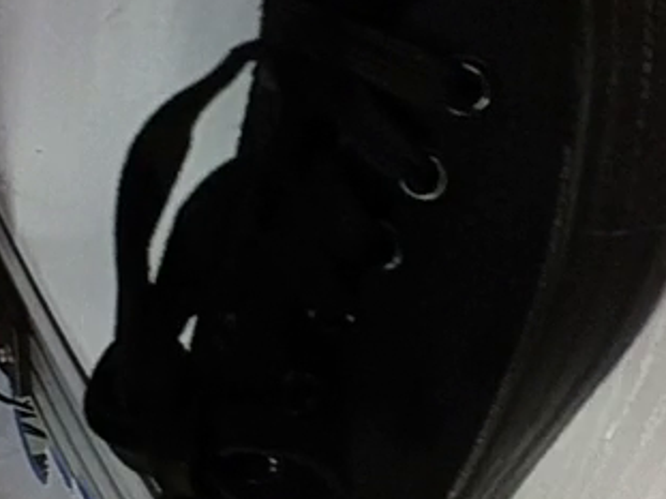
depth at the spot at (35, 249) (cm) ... 46.6
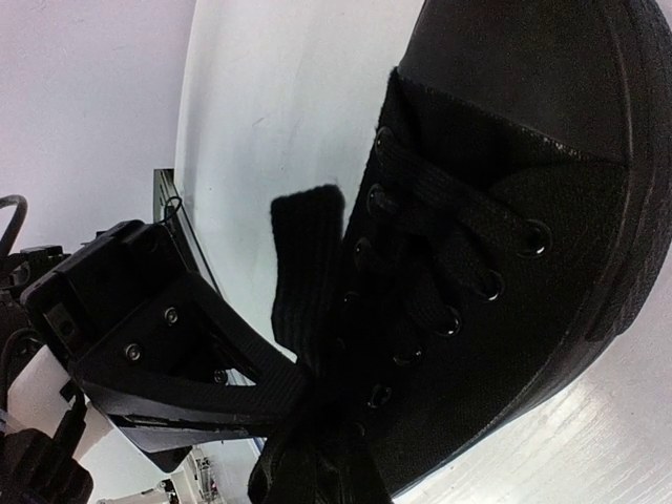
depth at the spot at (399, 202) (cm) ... 8.9
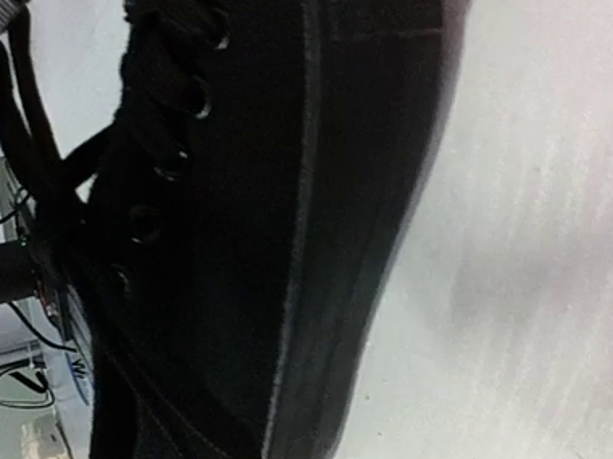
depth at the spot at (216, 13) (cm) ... 10.2
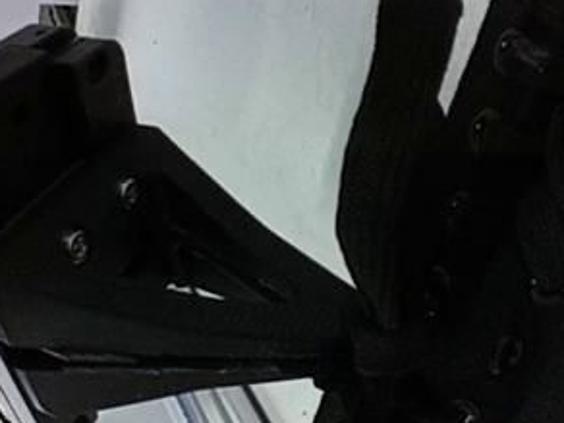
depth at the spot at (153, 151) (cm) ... 16.6
